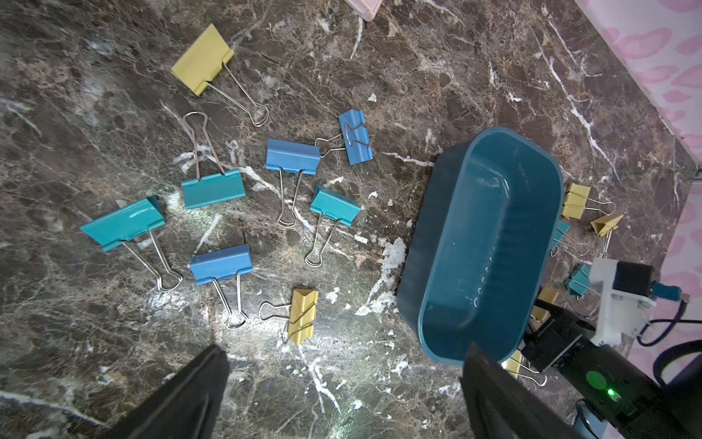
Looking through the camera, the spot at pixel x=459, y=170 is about 0.248 meters away.
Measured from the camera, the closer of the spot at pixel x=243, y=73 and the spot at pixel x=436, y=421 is the spot at pixel x=243, y=73.
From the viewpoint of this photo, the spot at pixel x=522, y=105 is 0.350 meters away.
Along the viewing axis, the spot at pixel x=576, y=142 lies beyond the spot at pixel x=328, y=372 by 0.101 meters.
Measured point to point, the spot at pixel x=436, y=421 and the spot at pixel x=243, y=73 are 0.484 meters apart.
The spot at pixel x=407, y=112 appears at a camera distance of 0.292 meters.
